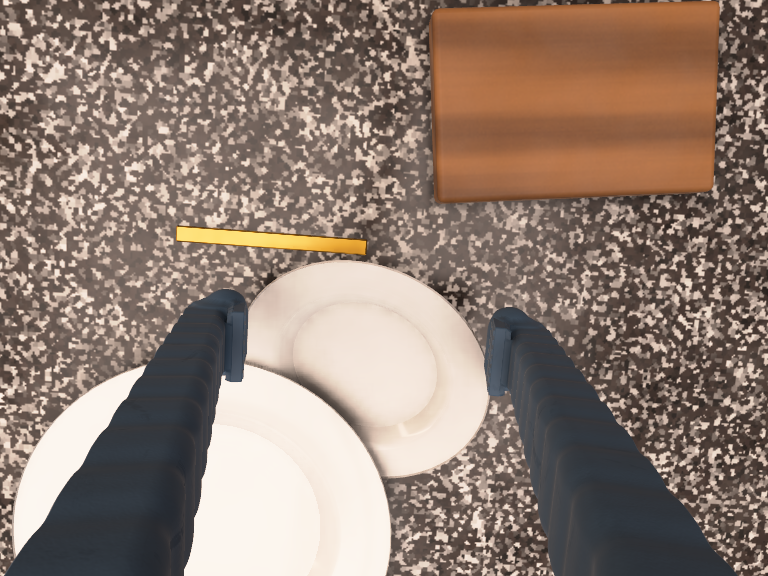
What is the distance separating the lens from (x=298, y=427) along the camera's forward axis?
0.373m

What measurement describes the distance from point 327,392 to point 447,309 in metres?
0.125

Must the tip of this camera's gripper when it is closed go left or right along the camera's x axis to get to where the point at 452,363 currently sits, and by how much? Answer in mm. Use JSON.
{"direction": "right", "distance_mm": 54}

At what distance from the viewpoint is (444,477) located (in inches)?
15.85

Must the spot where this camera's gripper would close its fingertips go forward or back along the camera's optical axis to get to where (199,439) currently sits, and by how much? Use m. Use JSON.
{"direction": "back", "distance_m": 0.166}

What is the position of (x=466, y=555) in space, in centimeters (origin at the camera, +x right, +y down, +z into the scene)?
(6.7, 21.8, 41.1)

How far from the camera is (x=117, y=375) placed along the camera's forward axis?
0.359m

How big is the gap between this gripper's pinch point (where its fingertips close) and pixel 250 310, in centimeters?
9.3

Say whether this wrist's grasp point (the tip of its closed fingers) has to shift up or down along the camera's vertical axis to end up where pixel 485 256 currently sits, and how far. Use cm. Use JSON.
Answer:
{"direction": "up", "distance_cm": 5.4}

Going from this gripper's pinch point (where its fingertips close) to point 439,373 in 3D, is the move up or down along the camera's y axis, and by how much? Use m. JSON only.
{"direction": "down", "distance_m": 0.029}

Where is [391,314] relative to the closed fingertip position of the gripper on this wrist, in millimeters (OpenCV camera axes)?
(14, -12, 38)

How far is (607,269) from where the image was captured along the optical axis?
388 millimetres

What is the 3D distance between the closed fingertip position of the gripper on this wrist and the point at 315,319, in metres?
0.066

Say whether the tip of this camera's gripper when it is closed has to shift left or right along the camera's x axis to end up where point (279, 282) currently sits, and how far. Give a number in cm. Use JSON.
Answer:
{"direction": "left", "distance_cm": 5.9}

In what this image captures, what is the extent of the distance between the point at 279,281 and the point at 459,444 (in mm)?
169

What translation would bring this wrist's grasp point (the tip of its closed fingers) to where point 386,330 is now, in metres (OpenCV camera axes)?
(0.011, -0.001, 0.044)

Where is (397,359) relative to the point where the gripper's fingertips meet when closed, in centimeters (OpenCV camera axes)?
(1.9, 2.0, 5.3)

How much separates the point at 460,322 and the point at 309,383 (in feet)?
0.436

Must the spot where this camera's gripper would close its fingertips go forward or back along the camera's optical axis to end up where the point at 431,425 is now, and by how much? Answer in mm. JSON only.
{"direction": "forward", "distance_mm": 59}

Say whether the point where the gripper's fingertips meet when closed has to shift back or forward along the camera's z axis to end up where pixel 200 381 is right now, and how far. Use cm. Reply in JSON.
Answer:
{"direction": "back", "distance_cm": 14.1}
